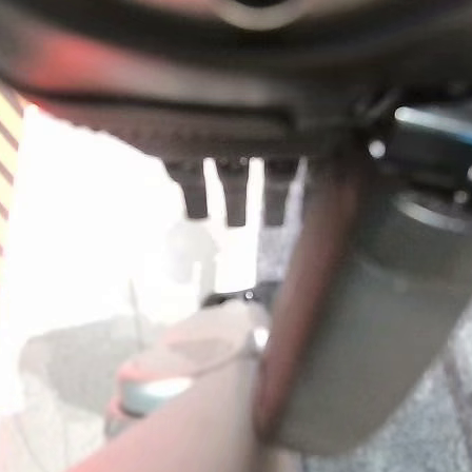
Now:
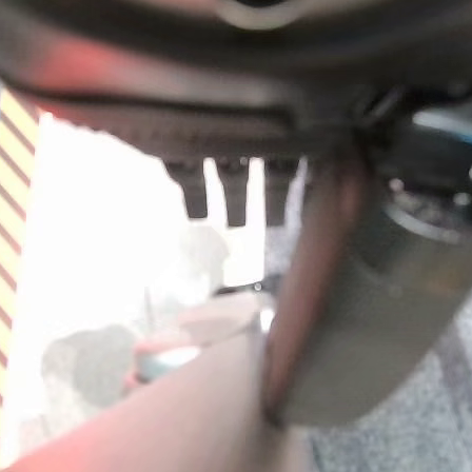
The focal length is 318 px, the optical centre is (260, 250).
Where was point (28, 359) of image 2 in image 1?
[10, 365]
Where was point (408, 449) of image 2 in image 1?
[396, 459]
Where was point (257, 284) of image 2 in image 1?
[248, 292]
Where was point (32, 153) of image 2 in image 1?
[15, 148]
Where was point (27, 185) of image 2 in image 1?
[10, 182]
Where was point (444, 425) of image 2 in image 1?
[432, 436]
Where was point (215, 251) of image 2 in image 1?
[206, 256]
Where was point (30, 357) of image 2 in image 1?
[11, 363]
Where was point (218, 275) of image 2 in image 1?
[209, 281]
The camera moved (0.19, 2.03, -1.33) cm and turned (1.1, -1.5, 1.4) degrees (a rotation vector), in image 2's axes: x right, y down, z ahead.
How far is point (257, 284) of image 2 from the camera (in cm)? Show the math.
Same point in image 1: (248, 292)
Lens distortion: small
Without the rotation = (248, 292) rotated by (-1.1, 1.5, -1.4) degrees = (257, 298)
Shift in y = 298 - 284 = 14 px
Pixels from centre = 298 - 250 = 48 px
Depth = (focal length × move down - pixels from centre × move ahead) / shift = (318 × 2.03 - 48 × (-1.33)) / 14 = (645.54 - (-63.84)) / 14 = 709.38 / 14 = 50.7 cm
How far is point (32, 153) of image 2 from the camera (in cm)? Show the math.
Same point in image 1: (15, 148)
Lens distortion: small
Without the rotation = (15, 148) rotated by (-1.1, 1.5, -1.4) degrees = (27, 162)
Shift in y = 162 - 153 = 9 px, too small to triangulate
Depth by eye ≈ 54.6 cm
